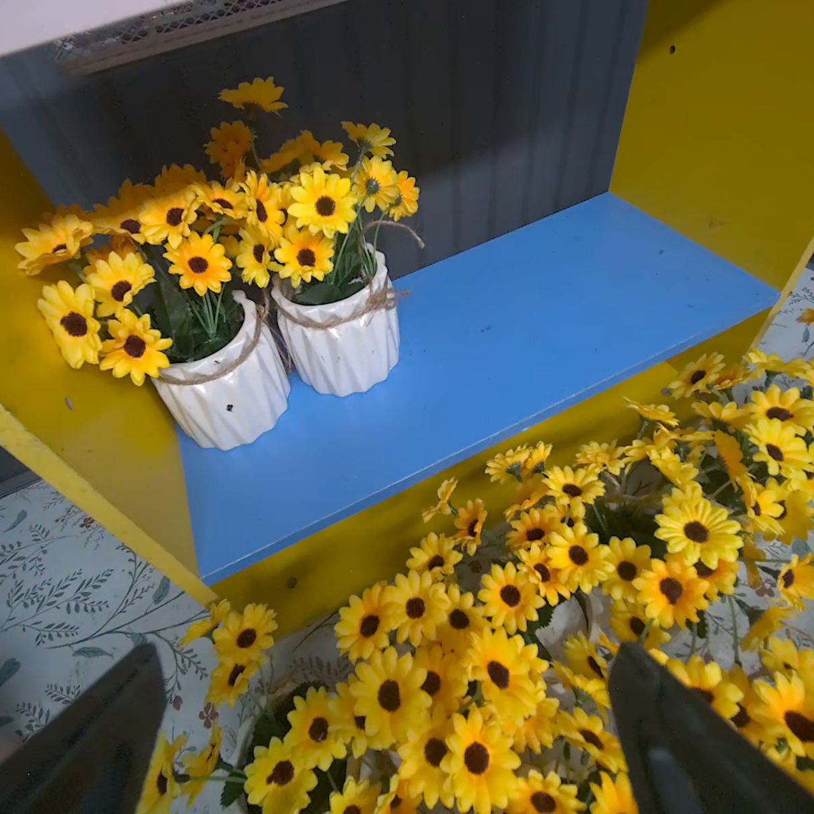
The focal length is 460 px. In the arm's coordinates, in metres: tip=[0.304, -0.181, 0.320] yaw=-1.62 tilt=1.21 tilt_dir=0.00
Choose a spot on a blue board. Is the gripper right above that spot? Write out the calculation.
Blue board: pixel (507, 367)
Spot straight below the gripper: (425, 758)
Offset right in the image ≈ 0.078 m
Offset up in the image ≈ 0.233 m
Image right, in the arm's axes = (cos(yaw), sin(yaw)) = (cos(-1.62), sin(-1.62)) = (-0.049, -0.999)
Image up, in the arm's axes = (-sin(yaw), cos(yaw)) = (0.999, -0.049)
Move = offset right · image right + offset up · image up = 0.078 · (-0.049, -0.999) + 0.233 · (0.999, -0.049) = (0.229, -0.089) m
Target = tip + move = (0.304, -0.181) + (0.229, -0.089) = (0.533, -0.270) m
Distance to move = √(0.229² + (-0.089)²) = 0.246 m
Lined up (within 0.02 m)? 0.246 ≥ 0.02, so no
